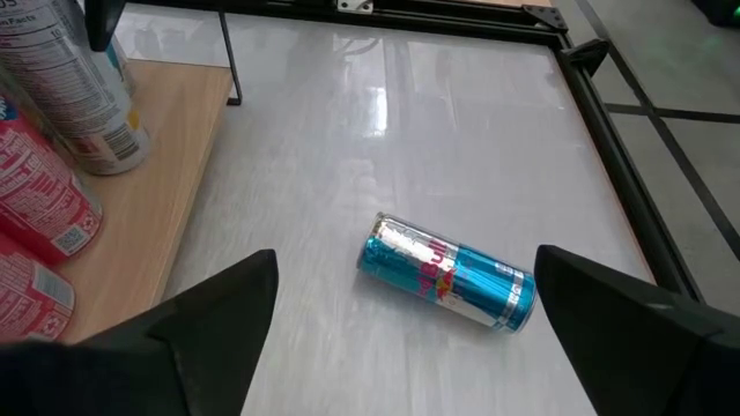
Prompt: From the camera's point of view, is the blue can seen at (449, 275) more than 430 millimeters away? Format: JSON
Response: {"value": false}

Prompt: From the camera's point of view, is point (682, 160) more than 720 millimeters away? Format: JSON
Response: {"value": true}

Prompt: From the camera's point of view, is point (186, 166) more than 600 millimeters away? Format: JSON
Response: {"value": false}

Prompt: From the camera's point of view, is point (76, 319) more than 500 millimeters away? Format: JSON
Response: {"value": false}

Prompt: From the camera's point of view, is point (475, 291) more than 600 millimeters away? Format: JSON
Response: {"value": false}

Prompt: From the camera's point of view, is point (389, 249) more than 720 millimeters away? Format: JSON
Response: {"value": false}

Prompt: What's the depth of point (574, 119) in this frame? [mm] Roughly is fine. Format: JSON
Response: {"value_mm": 485}

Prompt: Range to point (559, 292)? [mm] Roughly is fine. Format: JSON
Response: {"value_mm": 96}

